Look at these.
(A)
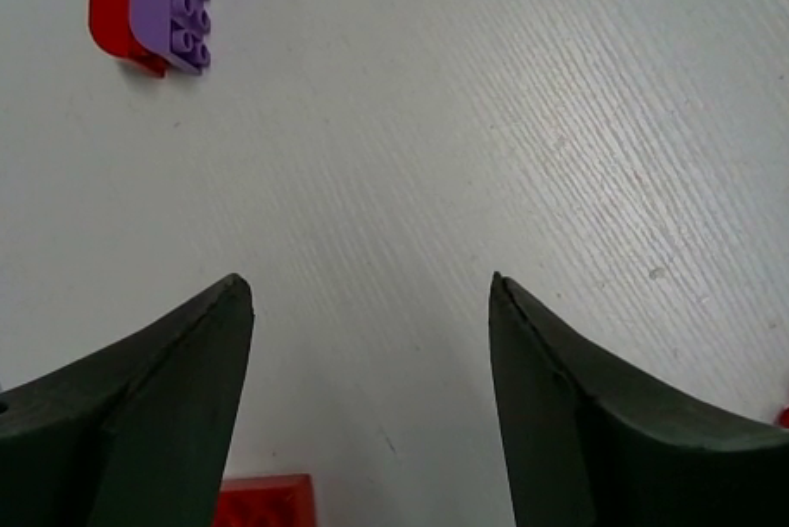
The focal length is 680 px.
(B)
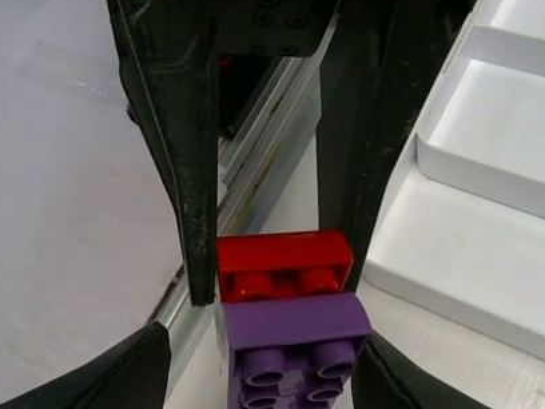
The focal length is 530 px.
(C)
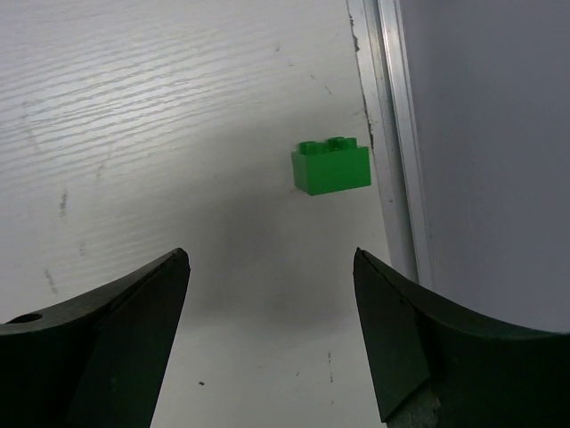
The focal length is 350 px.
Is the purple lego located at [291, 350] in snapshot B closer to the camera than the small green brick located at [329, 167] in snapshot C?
Yes.
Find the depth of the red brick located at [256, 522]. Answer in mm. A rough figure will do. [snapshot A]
266 mm.
